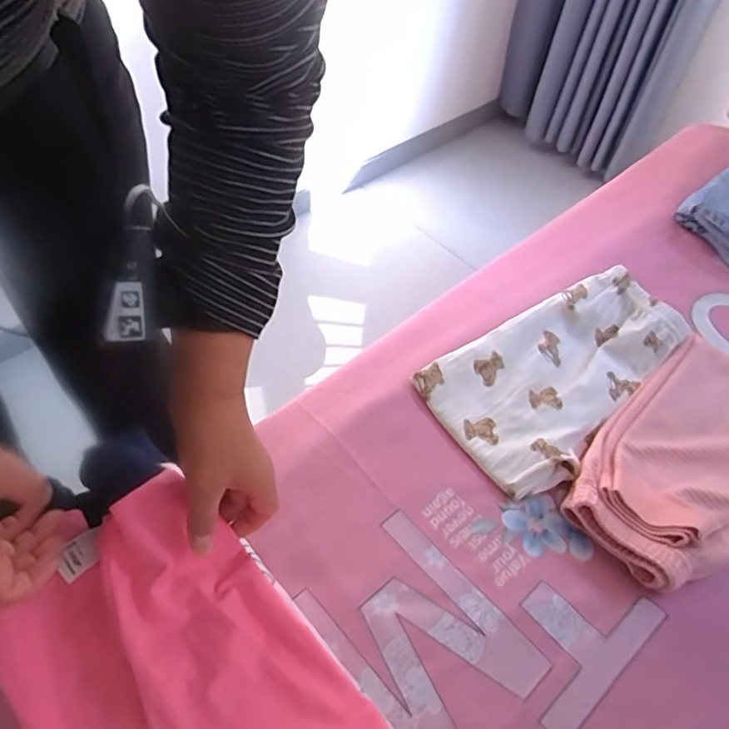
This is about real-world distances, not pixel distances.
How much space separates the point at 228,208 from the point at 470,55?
4.394 feet

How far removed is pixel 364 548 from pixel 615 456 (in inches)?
8.98

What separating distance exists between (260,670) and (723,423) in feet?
1.48

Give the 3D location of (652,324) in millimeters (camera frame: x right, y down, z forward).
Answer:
(288, -40, 546)

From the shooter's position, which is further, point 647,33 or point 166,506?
point 647,33

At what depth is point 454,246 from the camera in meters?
1.36

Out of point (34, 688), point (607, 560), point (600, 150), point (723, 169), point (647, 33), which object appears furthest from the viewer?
point (600, 150)

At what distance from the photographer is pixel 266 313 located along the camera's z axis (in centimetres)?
35.3

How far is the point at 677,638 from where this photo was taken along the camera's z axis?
0.41 meters

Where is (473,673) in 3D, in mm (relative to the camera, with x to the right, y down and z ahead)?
(76, 215, 380)

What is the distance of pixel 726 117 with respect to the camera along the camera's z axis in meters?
1.07

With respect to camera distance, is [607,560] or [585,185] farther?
[585,185]

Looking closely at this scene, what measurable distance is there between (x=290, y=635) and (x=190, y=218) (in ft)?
0.90

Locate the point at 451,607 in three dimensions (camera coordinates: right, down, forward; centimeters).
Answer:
(6.5, 18.1, 40.6)

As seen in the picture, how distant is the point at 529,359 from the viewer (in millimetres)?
535

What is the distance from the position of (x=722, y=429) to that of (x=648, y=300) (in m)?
0.14

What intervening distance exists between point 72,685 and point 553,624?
0.33 meters

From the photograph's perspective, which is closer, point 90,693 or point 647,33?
point 90,693

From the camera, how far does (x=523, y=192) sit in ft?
4.74

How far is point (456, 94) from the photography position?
143.3 cm

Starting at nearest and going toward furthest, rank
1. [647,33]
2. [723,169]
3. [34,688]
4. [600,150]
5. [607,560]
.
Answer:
[34,688] < [607,560] < [723,169] < [647,33] < [600,150]

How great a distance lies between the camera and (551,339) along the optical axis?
549 millimetres

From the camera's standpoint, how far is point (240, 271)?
0.33 m
